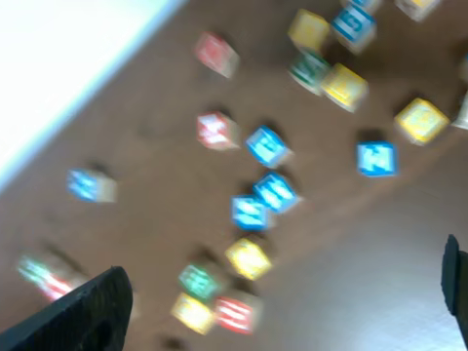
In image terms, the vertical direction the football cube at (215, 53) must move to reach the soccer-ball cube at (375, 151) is down.
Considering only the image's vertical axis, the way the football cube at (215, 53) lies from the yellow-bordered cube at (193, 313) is up.
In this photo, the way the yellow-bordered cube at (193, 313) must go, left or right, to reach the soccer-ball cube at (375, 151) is right.
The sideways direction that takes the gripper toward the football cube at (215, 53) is left.
